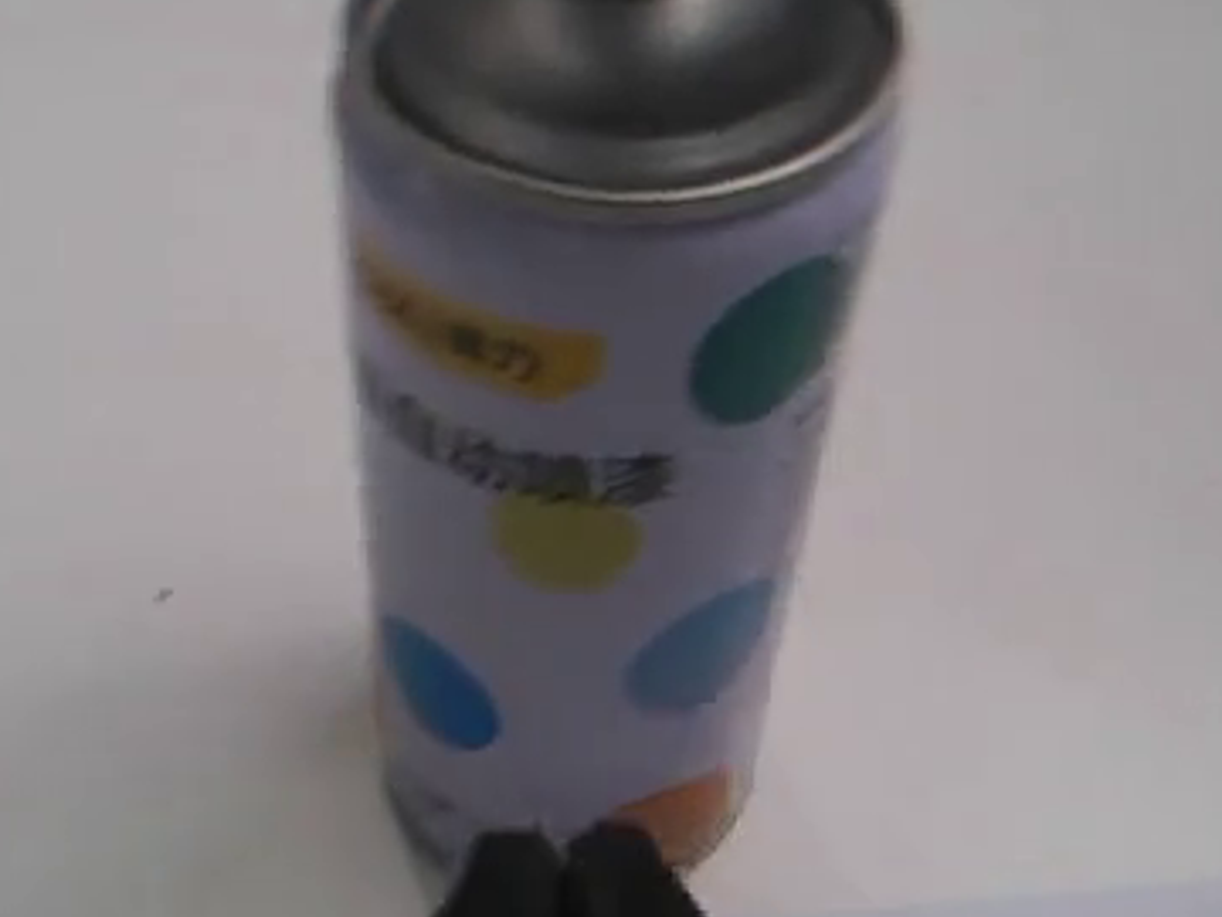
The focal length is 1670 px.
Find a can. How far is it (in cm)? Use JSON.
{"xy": [605, 382], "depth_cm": 16.5}
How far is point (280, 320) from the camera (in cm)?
33.2
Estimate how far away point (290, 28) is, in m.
0.395
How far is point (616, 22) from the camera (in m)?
0.151
